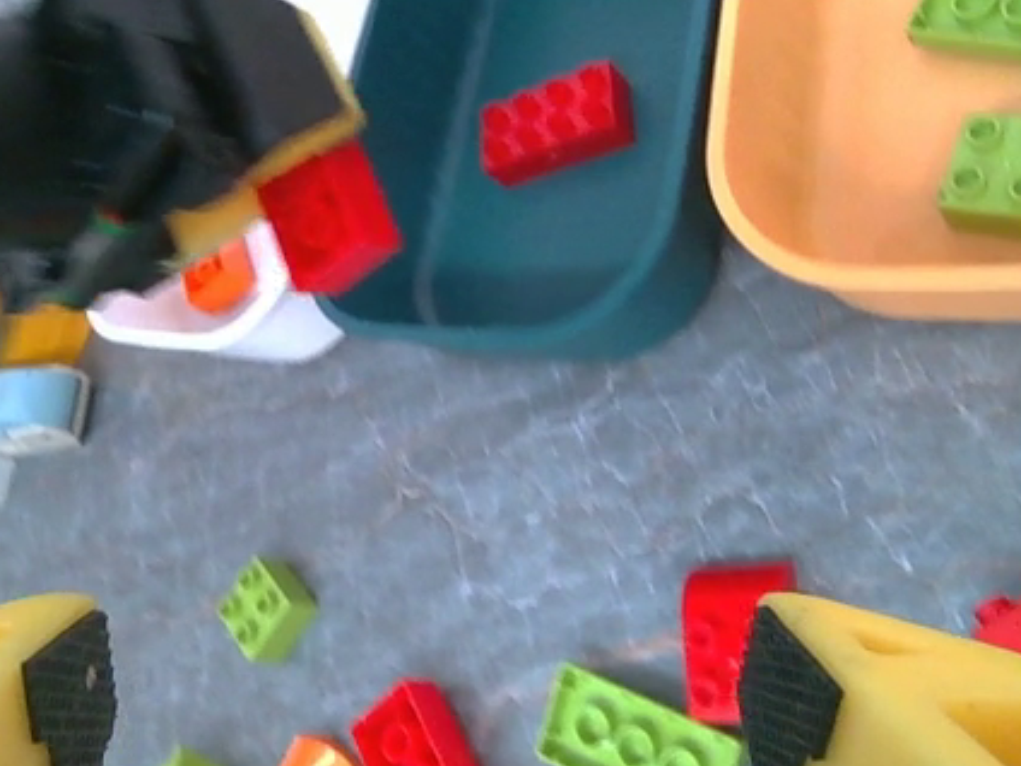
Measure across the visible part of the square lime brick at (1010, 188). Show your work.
Physical size ≈ 3.6 cm
Edge pixels: (1005, 234), (1020, 117)
Apparent size = sqrt((1020 - 1005)^2 + (234 - 117)^2) = 118 px
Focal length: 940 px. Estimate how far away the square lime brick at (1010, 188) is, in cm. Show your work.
Distance = focal length * physical size / apparent size = 940 * 3.6 / 118 = 28.7 cm
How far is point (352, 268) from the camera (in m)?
0.287
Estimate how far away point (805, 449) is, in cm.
30.8
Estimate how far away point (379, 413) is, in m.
0.427
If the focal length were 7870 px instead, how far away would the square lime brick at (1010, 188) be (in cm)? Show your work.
Distance = focal length * physical size / apparent size = 7870 * 3.6 / 118 = 240.1 cm
